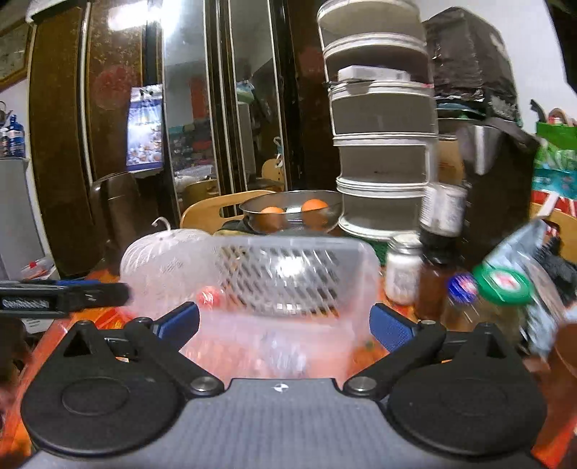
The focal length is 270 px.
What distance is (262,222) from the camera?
668mm

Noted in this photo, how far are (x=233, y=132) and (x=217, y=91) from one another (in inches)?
8.41

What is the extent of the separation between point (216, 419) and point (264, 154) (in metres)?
1.257

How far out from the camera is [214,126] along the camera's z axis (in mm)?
1094

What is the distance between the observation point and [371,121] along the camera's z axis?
45.7 cm

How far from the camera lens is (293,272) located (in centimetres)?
37.3

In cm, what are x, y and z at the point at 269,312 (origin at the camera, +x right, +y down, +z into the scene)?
(-2.7, 10.9, 39.8)

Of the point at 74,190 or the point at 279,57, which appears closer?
the point at 74,190

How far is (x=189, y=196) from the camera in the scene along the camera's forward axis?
3.775ft

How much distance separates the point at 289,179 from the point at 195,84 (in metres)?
0.642

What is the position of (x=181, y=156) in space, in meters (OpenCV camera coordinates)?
(-0.464, -0.374, 1.076)

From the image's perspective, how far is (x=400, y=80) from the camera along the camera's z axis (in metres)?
0.401

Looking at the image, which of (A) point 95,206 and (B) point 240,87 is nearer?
(A) point 95,206

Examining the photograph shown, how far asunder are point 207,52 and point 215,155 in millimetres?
502

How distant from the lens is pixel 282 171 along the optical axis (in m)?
1.274

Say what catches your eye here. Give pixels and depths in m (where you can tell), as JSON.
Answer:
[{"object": "clear plastic basket", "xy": [281, 267]}, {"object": "tall tiered steel container", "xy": [382, 144], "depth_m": 0.455}, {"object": "red foil-wrapped ball", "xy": [208, 297]}]

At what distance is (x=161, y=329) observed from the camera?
93mm

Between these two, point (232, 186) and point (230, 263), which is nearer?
point (230, 263)
